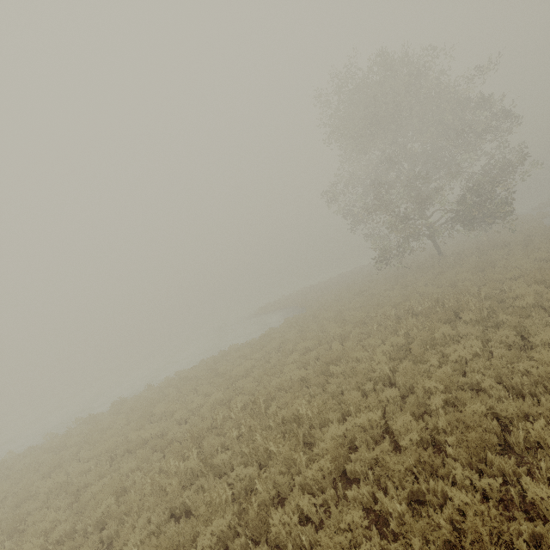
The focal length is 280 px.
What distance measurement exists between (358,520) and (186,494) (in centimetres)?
421

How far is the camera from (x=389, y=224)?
2122 cm

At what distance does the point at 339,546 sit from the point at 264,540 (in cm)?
144

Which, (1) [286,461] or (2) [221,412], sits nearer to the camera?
(1) [286,461]

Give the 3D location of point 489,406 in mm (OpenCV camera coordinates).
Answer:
(4693, 2887, 6020)

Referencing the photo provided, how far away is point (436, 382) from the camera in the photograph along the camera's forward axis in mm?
7254

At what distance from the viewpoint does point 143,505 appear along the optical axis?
6754 mm

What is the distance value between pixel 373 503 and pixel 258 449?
327cm

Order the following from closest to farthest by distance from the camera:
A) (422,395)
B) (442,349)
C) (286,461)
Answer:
(286,461)
(422,395)
(442,349)

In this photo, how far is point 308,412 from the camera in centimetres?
776

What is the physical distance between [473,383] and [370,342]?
4.36 m

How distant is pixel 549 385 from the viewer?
5.61m

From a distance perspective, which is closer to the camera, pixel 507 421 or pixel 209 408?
pixel 507 421

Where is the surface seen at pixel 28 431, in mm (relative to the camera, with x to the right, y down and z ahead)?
(-18354, 11691, 20500)

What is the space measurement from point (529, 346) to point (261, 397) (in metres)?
8.19

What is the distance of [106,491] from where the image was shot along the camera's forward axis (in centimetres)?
753

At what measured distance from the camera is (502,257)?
1773 centimetres

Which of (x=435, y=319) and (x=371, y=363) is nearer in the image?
(x=371, y=363)

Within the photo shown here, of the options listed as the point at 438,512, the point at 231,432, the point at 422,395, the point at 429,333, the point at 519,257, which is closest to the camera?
the point at 438,512

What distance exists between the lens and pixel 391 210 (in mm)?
21172

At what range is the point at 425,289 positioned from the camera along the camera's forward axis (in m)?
16.0
